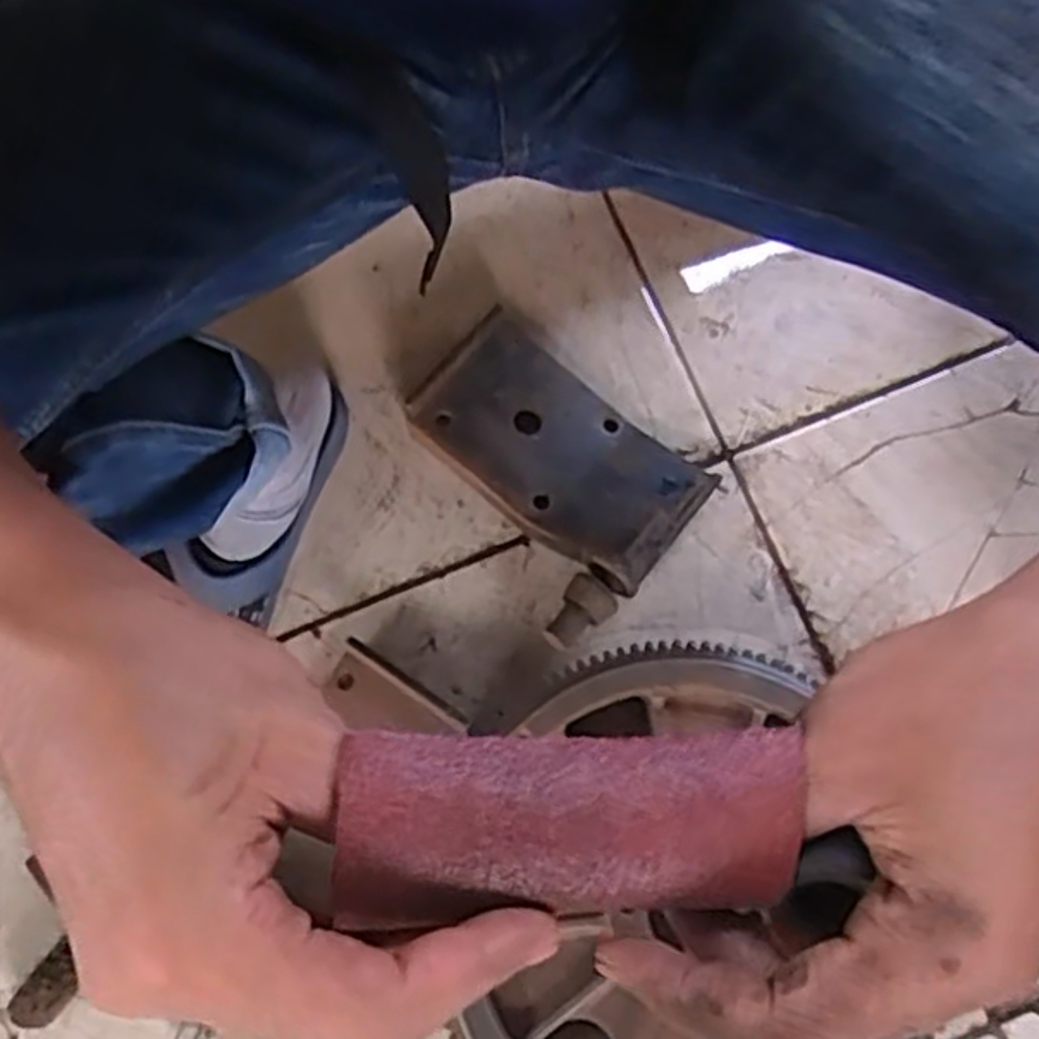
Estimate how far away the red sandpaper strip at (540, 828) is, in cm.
22.0
